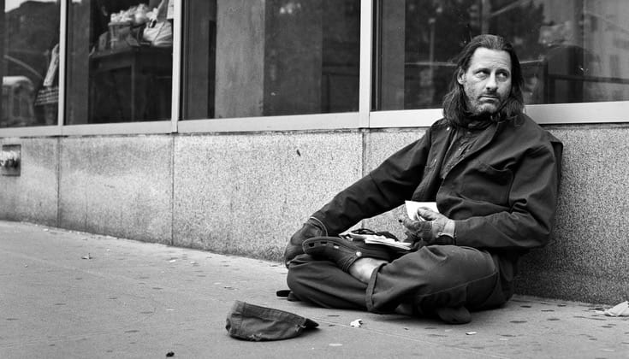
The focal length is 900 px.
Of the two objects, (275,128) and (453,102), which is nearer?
(453,102)

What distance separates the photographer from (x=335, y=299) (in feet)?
14.5

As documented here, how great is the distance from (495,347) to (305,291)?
1.26m

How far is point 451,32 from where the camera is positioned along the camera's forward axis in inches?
219

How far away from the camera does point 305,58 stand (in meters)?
6.46

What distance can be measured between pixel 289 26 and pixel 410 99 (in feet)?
4.56

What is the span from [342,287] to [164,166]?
336cm

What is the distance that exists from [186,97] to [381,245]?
3.46 meters

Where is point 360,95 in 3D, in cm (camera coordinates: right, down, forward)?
(30, -54, 579)

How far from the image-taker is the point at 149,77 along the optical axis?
7.91 m

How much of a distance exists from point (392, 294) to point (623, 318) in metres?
1.12

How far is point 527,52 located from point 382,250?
1558mm

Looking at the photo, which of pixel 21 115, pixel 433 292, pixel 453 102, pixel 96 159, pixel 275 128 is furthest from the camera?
pixel 21 115

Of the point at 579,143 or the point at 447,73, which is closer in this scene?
the point at 579,143

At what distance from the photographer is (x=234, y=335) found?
3.73m

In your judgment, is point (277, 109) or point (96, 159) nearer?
point (277, 109)

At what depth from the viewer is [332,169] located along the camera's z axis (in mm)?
5844

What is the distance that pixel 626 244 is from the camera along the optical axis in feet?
14.3

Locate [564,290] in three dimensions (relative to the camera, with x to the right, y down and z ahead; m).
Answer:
(1.27, 0.56, 4.59)

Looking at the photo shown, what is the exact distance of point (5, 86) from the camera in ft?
34.1

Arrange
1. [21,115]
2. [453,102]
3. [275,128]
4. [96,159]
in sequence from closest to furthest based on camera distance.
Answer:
[453,102]
[275,128]
[96,159]
[21,115]

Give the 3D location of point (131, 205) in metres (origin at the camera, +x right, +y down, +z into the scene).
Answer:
(-1.57, 0.22, 7.76)

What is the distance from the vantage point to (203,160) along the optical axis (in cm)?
699
